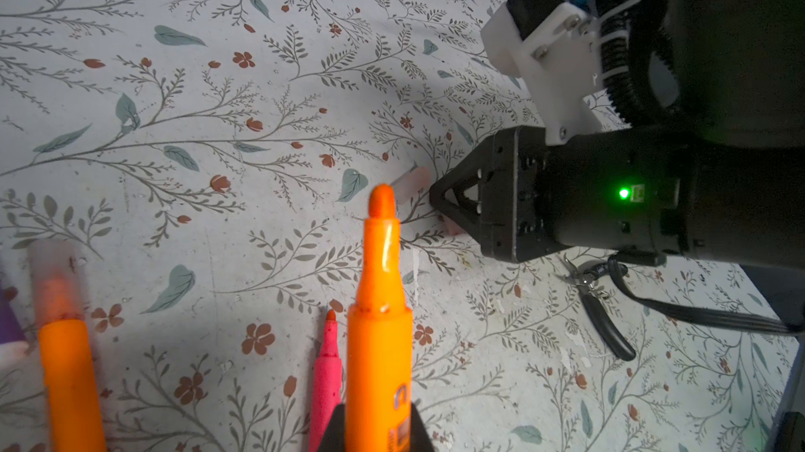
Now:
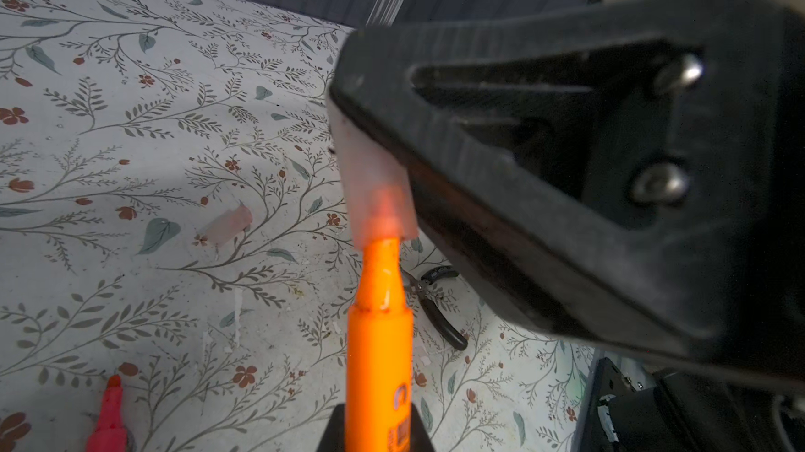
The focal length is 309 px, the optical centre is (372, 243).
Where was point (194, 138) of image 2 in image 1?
[375, 91]
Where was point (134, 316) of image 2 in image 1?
[338, 258]
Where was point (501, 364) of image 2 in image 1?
[666, 387]
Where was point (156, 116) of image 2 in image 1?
[344, 67]
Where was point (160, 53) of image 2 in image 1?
[344, 2]
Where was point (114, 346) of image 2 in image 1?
[325, 282]
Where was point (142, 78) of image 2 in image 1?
[331, 27]
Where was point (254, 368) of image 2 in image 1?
[431, 330]
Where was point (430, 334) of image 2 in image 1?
[591, 335]
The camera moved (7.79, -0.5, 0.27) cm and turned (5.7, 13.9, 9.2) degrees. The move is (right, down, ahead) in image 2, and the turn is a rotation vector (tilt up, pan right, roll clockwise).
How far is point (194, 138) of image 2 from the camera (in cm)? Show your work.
In image 1: (375, 91)
Lens distortion: small, but non-square pixels can throw off triangulation
Depth by eye ≈ 28.4 cm
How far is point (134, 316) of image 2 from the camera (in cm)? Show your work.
In image 1: (338, 258)
Lens distortion: small
Corrected for the turn = (338, 258) rotated by (-5.7, -13.9, -9.2) degrees = (264, 303)
Shift in x = 264 − 134 = 130 px
Pixels from centre = 264 − 372 = -108 px
Depth = (focal length × move right − pixels from centre × move ahead) / shift = (309 × 7.79 − (-108) × 0.27) / 130 = (2407.11 − (-29.16)) / 130 = 2436.27 / 130 = 18.7 cm
